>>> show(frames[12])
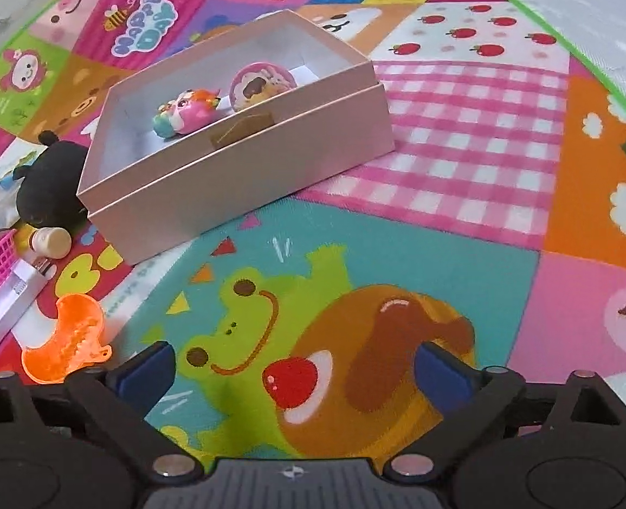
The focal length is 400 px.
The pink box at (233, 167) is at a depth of nine inches.
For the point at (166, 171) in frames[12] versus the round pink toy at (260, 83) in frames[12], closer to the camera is the point at (166, 171) in frames[12].
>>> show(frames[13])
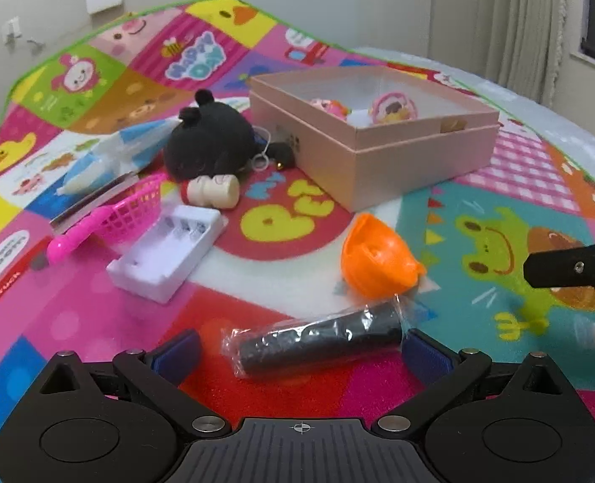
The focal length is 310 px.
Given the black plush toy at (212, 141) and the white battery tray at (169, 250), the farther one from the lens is the black plush toy.
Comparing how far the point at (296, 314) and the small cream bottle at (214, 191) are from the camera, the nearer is the point at (296, 314).
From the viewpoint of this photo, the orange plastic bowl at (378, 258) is six inches away.
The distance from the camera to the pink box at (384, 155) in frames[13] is eight inches.
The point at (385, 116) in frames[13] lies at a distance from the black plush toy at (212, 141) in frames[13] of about eight inches.
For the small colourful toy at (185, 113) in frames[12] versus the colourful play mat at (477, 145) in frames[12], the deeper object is the small colourful toy.
